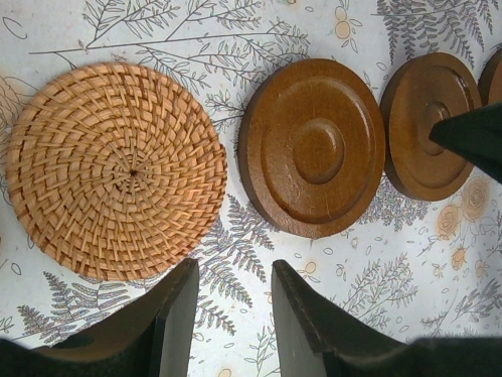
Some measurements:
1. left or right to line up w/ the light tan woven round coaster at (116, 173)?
left
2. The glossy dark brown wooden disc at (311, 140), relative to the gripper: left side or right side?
right
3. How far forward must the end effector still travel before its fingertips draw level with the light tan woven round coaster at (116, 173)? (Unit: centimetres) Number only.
5.7
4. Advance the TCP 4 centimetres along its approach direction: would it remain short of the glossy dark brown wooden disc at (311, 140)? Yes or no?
Yes.
